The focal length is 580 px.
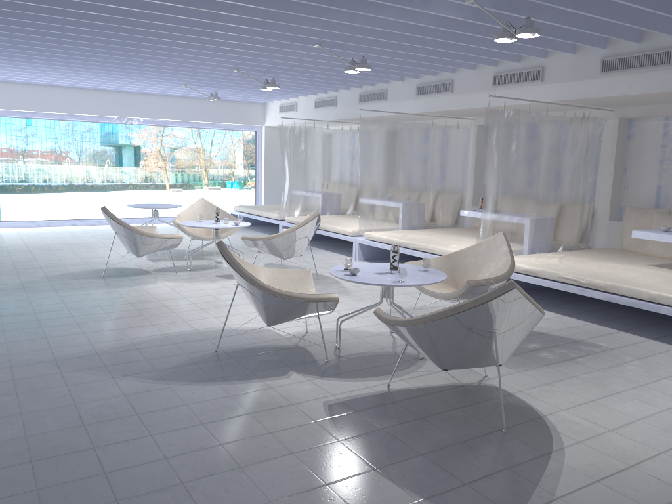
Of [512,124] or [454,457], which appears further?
[512,124]

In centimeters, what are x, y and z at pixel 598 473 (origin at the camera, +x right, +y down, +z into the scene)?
(113, 95, 250)

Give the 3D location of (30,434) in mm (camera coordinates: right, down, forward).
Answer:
(-1419, 849, 2703)

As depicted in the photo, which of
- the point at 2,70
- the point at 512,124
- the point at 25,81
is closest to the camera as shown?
the point at 512,124

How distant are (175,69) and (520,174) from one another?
191 inches

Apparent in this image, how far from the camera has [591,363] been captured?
3.91 metres

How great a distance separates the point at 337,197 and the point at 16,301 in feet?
19.3

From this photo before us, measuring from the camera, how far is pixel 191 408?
303 cm

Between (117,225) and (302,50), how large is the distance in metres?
2.71

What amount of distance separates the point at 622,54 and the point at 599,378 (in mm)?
3454

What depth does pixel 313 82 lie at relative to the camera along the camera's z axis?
8717mm

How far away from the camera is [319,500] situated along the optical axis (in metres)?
2.24

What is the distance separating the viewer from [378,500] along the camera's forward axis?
2.26m

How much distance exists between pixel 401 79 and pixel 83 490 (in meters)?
7.16

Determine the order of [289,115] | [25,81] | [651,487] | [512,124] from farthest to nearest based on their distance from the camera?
[289,115] → [25,81] → [512,124] → [651,487]

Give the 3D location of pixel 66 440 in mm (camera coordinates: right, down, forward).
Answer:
(-1232, 860, 2662)

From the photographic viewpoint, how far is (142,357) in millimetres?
3788

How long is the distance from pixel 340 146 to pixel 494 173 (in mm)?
4574

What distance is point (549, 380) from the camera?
3576 mm

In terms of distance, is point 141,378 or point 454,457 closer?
point 454,457

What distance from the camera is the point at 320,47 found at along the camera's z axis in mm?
6002

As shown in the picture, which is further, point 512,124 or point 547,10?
point 512,124

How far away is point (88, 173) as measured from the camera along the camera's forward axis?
39.9 ft
